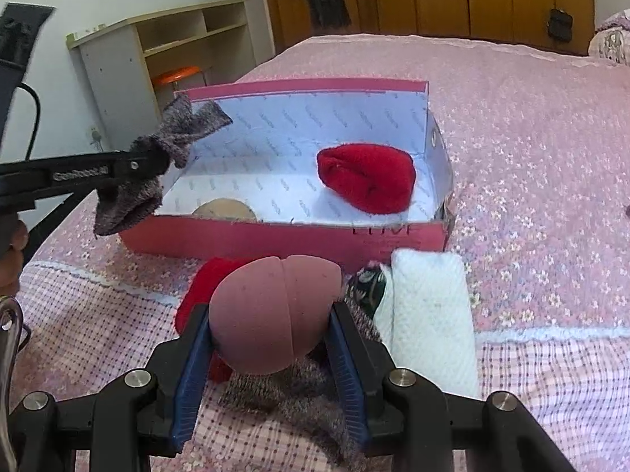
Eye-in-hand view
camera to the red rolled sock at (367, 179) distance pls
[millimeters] about 276 mm
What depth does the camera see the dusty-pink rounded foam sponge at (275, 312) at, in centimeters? about 10.4 cm
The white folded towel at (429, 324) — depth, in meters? about 0.174 m
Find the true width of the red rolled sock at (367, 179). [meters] about 0.080 m
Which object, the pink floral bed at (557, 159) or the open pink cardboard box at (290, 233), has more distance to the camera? the pink floral bed
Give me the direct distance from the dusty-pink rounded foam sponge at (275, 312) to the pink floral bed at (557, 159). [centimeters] about 41.8 cm
